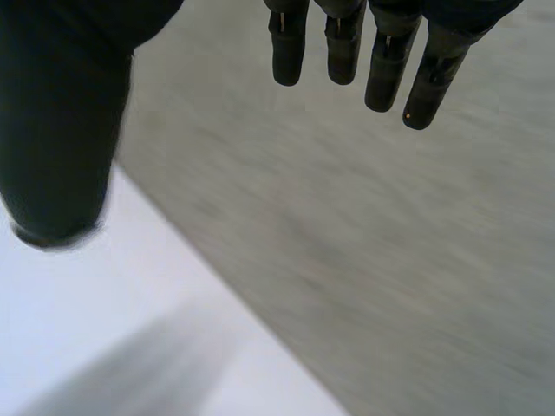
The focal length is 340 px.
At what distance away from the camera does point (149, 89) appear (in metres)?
0.60

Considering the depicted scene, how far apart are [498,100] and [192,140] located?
464 mm

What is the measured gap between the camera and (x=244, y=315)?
531mm

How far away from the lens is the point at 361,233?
52.3 centimetres

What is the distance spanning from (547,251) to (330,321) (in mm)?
318

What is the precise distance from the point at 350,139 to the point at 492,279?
0.931 feet

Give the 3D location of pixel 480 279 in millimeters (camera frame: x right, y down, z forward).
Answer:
(295, 106, 484)

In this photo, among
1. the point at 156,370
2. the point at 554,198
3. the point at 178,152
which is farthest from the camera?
the point at 178,152

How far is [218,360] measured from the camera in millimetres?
408

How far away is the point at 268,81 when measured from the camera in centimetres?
54.4

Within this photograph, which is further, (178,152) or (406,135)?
(178,152)

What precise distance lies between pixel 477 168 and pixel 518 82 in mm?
124

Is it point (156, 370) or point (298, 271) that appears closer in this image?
point (156, 370)

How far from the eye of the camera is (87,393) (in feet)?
0.89

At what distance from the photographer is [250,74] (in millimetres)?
551

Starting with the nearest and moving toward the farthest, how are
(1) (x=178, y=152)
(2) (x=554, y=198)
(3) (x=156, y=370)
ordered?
(3) (x=156, y=370) < (2) (x=554, y=198) < (1) (x=178, y=152)

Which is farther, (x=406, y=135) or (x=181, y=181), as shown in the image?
(x=181, y=181)

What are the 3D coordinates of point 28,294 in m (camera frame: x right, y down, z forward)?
(-0.215, 0.078, 0.295)

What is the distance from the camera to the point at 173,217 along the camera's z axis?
0.60 meters

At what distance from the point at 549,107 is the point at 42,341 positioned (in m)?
0.63

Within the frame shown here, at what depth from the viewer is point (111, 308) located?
349mm

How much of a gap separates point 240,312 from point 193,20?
48.6 cm

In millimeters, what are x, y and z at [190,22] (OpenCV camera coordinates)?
(-142, -309, 571)
